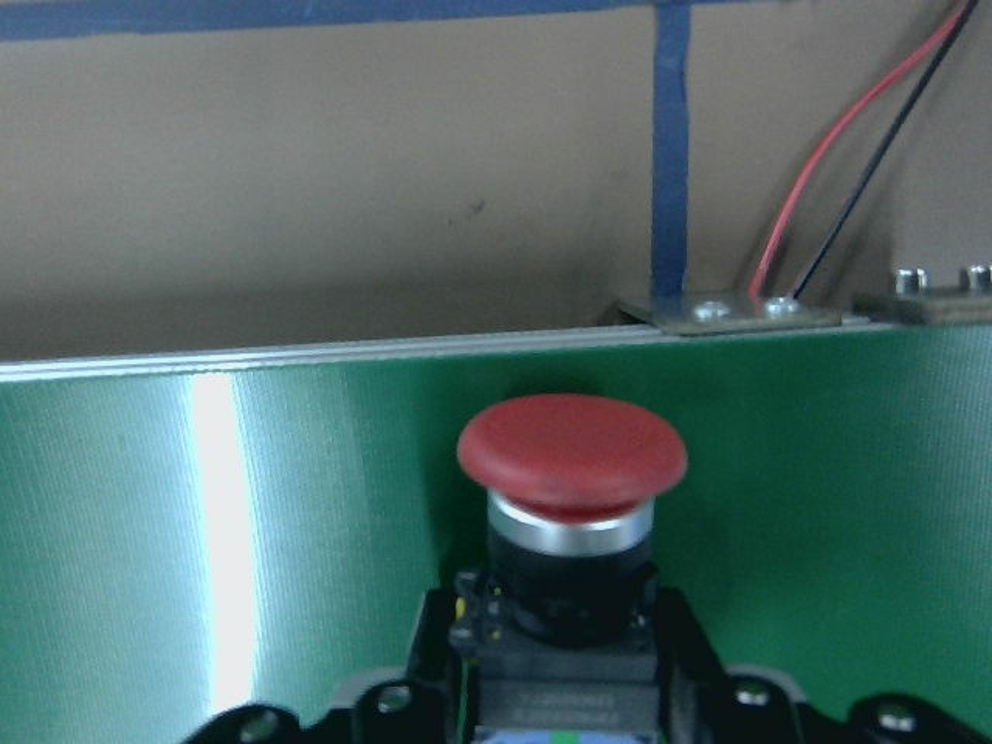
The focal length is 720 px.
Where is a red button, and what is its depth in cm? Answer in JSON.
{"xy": [574, 458], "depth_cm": 12.5}
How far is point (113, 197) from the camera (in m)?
0.212
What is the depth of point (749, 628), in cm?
15.9
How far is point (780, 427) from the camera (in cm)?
14.9
